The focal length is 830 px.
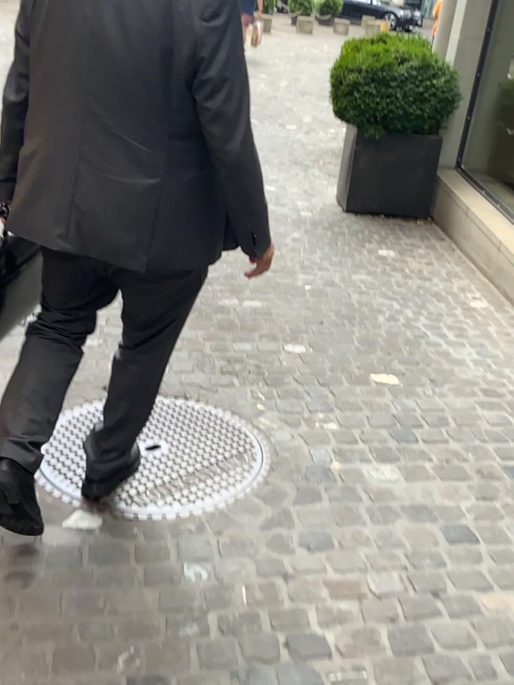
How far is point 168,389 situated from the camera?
9.80 ft

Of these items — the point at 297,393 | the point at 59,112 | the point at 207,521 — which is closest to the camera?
the point at 59,112

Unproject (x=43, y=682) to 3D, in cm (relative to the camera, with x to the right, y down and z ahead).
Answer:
(-42, 67, 169)

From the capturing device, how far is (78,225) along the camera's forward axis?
179cm

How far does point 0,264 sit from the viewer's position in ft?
6.72

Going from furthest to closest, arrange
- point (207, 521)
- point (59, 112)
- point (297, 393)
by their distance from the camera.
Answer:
1. point (297, 393)
2. point (207, 521)
3. point (59, 112)

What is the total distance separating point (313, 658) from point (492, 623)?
1.48ft

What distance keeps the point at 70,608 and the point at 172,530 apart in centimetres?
37

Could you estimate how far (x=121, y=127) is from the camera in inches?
66.9

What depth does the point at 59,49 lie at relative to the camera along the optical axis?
1.68 meters

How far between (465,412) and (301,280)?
4.64 feet

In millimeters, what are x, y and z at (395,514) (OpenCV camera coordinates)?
(387, 480, 2332)

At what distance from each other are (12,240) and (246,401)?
118 centimetres

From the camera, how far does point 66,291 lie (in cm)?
202

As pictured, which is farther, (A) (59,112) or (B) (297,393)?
(B) (297,393)

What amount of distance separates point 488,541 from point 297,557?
53 centimetres

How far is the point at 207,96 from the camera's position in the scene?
1.70 metres

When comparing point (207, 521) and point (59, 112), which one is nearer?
point (59, 112)

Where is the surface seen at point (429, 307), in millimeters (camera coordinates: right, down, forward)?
(849, -172, 4019)

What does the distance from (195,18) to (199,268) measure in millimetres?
587

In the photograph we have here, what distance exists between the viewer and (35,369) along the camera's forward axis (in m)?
2.02

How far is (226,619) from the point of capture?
1.90m
